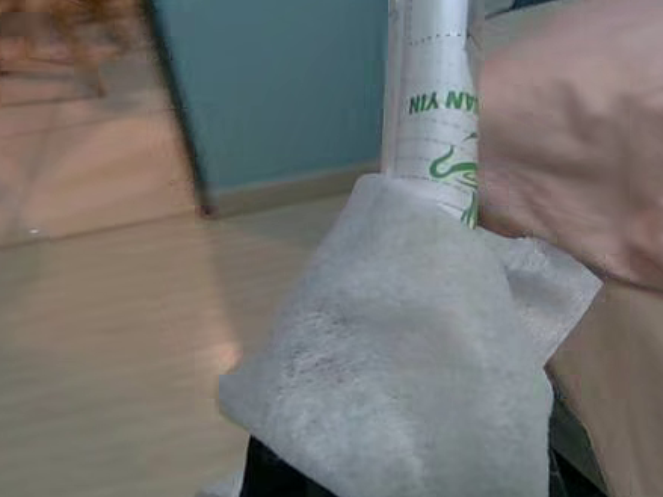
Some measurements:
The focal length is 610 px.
Work out how far point (381, 328) is from point (576, 209). Use cm. No need to be exact.
52

Determine whether point (468, 100) or point (381, 328) is closer to the camera.
point (381, 328)

Can you tell me which is farther away, point (576, 209) or point (465, 225)?
point (576, 209)

